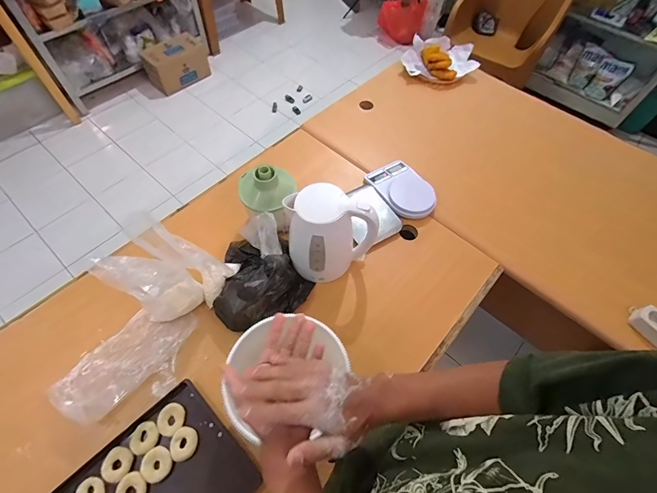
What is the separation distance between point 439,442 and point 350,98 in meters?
1.021

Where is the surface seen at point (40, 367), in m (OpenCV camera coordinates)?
(-0.576, 0.243, 0.669)

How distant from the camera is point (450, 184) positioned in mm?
1149

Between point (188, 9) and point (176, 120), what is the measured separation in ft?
2.220

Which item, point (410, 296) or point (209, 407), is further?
point (410, 296)

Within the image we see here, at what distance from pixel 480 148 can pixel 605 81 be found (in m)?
1.669

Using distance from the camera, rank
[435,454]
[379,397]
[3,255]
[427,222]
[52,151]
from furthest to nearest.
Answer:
[52,151], [3,255], [427,222], [379,397], [435,454]

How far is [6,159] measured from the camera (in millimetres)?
1794

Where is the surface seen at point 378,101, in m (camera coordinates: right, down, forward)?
(0.166, -0.484, 1.119)

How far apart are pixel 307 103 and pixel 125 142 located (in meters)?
1.101

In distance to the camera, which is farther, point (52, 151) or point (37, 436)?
point (52, 151)

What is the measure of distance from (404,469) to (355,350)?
0.360 meters

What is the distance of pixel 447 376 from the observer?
41.2 centimetres

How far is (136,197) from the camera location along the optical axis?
1.722 metres

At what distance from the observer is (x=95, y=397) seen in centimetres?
64.8

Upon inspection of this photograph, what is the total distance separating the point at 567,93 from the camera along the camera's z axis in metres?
2.160

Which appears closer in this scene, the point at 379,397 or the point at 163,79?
the point at 379,397

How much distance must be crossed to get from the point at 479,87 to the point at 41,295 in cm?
197.2

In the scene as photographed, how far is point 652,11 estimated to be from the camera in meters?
1.872

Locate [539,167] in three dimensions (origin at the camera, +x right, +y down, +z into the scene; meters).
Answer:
(0.700, -0.263, 1.111)

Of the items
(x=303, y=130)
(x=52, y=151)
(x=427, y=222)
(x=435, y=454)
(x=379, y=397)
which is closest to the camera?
(x=435, y=454)

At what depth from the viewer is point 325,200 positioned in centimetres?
66.4

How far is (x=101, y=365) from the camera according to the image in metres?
0.675
